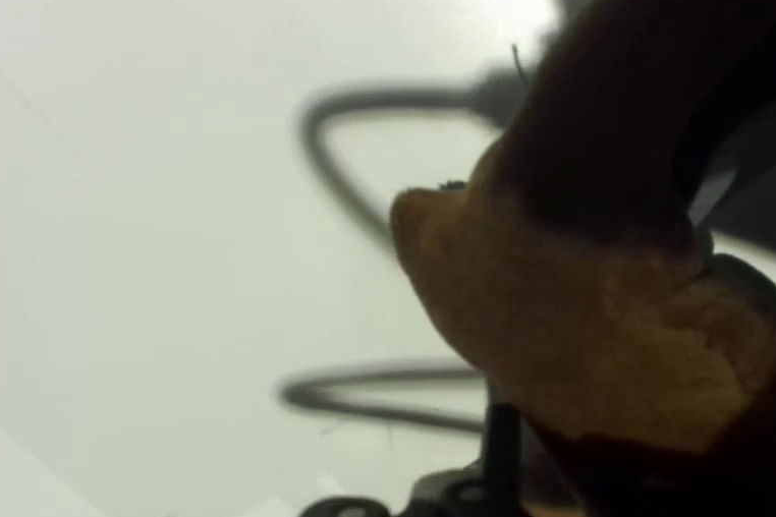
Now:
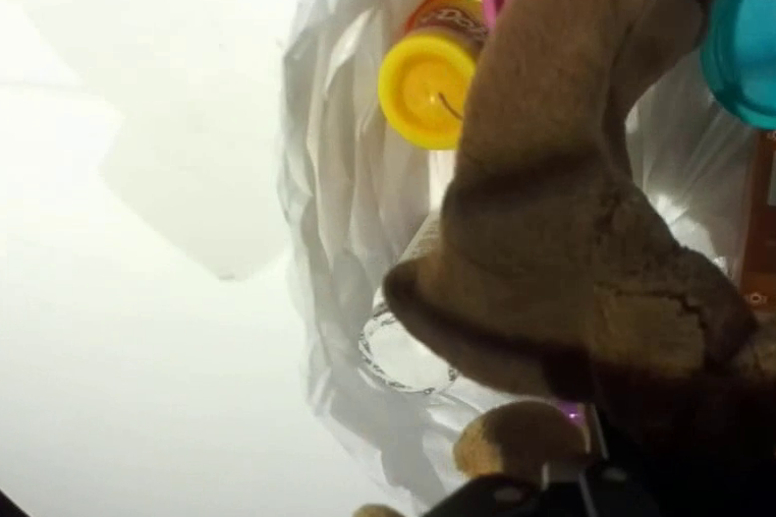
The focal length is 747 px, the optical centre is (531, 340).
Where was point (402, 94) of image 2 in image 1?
out of view
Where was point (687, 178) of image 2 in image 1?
out of view
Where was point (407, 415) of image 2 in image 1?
out of view
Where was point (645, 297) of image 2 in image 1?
moved
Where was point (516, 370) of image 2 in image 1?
moved
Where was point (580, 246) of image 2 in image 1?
moved
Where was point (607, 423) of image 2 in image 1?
on the gripper
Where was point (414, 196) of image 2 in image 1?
out of view
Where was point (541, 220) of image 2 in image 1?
moved
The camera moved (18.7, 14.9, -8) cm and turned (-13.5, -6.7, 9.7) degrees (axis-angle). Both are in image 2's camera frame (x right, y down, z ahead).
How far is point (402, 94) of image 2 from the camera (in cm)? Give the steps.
Match in image 1: out of view, so can't triangulate
Depth by eye ≈ 25.0 cm
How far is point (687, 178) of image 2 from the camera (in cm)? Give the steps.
Match in image 1: out of view, so can't triangulate
Depth by eye ≈ 29.6 cm
